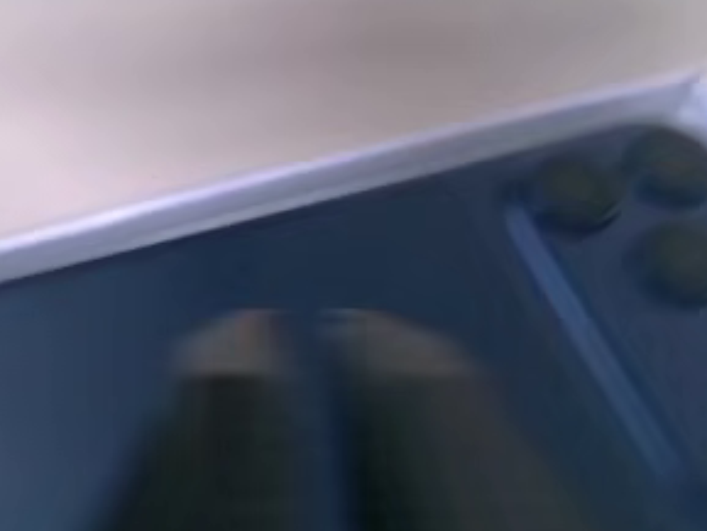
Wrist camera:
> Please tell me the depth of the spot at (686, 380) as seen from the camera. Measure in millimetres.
I'd estimate 130 mm.
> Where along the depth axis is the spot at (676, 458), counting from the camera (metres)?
The camera is 0.123 m from the spot at (676, 458).
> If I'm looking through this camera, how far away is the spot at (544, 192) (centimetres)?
14.6 cm, roughly.
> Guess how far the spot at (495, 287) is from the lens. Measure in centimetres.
Estimated at 13.8 cm.
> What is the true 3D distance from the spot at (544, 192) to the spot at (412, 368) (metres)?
0.071 m
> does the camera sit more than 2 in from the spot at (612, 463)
Yes
